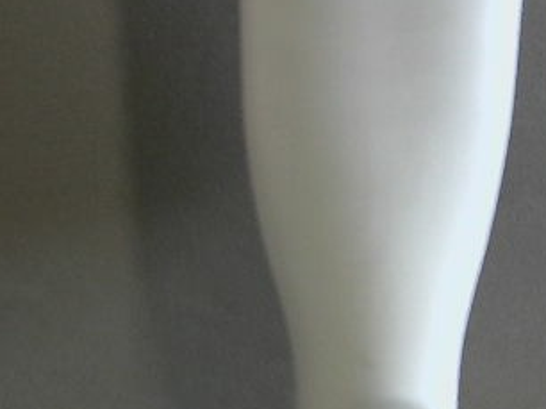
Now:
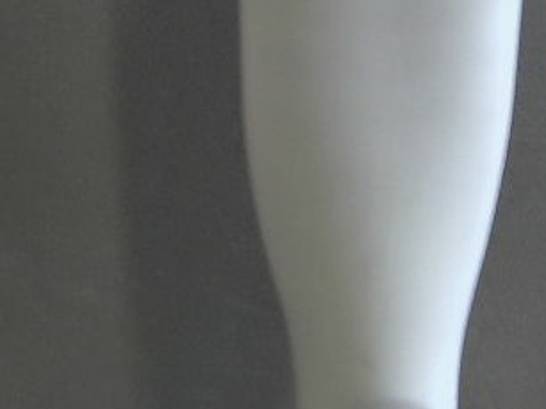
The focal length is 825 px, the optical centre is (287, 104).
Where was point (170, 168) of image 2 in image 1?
[127, 156]
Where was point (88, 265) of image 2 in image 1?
[34, 260]
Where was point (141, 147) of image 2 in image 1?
[95, 131]
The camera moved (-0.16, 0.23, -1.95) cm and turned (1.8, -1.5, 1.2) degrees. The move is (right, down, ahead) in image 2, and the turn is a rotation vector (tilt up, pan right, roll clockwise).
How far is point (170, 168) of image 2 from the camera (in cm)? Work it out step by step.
Same point in image 1: (127, 156)
Lens distortion: small
With the camera's turn undone = (127, 156) rotated by (-1.8, 1.5, -1.2) degrees = (150, 185)
Disparity in x = 150 - 170 = -20 px
Pixels from centre = 150 - 287 = -137 px
Depth = (focal length × move right - pixels from centre × move ahead) / disparity = (825 × (-0.16) - (-137) × (-1.95)) / (-20) = (-132 - 267.15) / (-20) = -399.15 / (-20) = 20.0 cm
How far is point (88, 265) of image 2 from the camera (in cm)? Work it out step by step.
Same point in image 1: (34, 260)
Lens distortion: small
With the camera's turn undone = (34, 260) rotated by (-1.8, 1.5, -1.2) degrees = (59, 291)
Disparity in x = 59 - 88 = -29 px
Pixels from centre = 59 - 287 = -228 px
Depth = (focal length × move right - pixels from centre × move ahead) / disparity = (825 × (-0.16) - (-228) × (-1.95)) / (-29) = (-132 - 444.6) / (-29) = -576.6 / (-29) = 19.9 cm
